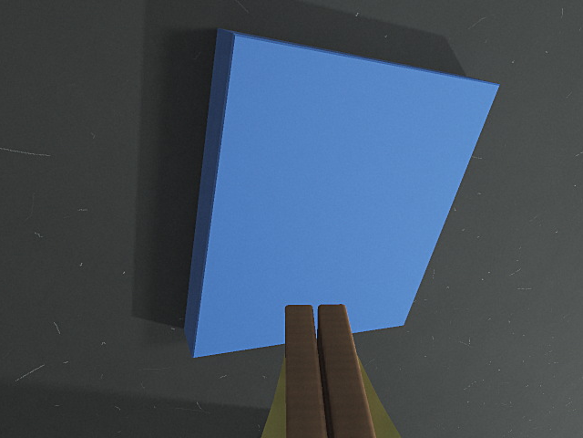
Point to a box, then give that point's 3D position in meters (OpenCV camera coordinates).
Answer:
[321,186], at (0.015, -0.016, 0.204)

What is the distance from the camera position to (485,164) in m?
0.283

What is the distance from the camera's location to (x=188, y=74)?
17.8cm

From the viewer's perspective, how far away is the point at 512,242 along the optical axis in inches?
13.36

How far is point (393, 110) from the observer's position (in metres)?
0.201

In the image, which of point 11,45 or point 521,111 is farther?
point 521,111

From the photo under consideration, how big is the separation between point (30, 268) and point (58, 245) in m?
0.017

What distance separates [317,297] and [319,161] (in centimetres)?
8.6

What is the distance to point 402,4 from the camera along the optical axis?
0.203 metres

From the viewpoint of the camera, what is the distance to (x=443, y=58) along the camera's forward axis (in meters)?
0.228

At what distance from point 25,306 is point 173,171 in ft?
0.321

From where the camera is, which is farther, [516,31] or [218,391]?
[218,391]

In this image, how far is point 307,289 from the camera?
0.768ft

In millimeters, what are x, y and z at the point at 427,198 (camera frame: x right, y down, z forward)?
(79, -12, 239)

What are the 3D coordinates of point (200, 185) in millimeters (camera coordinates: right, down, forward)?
(-45, -17, 202)

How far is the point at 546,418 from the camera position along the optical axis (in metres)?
0.574

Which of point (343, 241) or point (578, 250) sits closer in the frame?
point (343, 241)

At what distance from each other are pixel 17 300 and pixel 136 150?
0.307ft
